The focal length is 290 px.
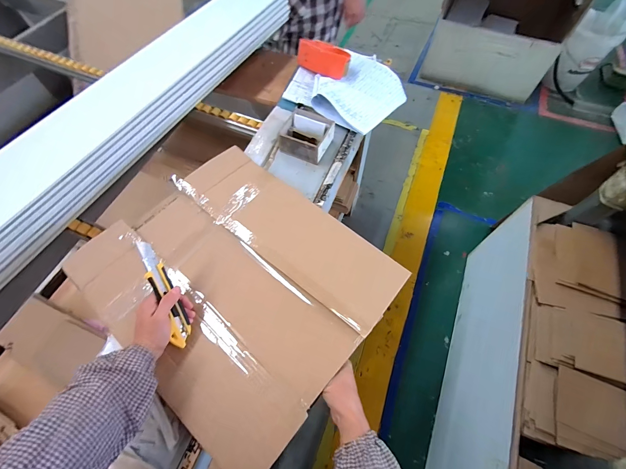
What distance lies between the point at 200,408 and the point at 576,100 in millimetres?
2847

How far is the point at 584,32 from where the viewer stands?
1735 millimetres

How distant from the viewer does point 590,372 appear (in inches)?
25.85

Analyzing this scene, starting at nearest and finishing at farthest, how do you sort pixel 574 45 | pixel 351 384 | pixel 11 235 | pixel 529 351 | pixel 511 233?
pixel 351 384 < pixel 11 235 < pixel 529 351 < pixel 511 233 < pixel 574 45

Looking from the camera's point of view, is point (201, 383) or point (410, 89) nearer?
point (201, 383)

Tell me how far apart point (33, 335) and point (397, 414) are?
4.372 ft

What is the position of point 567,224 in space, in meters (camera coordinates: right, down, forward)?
(0.816, -0.033, 0.924)

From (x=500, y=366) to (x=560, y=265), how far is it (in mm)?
336

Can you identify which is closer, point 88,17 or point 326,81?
point 326,81

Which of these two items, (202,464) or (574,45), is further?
(574,45)

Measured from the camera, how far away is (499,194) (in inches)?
64.00

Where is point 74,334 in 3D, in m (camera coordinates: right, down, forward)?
(-0.874, 0.368, 1.056)

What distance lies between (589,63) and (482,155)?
938 mm

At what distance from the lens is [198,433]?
0.42m

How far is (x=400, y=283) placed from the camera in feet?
1.71

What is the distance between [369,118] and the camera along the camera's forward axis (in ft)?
2.54

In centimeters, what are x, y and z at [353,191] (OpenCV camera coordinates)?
(17.9, -19.2, 127.4)

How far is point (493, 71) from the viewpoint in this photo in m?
1.95

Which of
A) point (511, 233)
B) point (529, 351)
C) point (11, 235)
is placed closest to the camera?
point (11, 235)

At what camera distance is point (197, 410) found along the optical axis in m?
0.43

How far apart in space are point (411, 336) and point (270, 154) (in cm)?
98.4

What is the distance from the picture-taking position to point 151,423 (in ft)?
1.48

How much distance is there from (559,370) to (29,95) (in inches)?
82.16
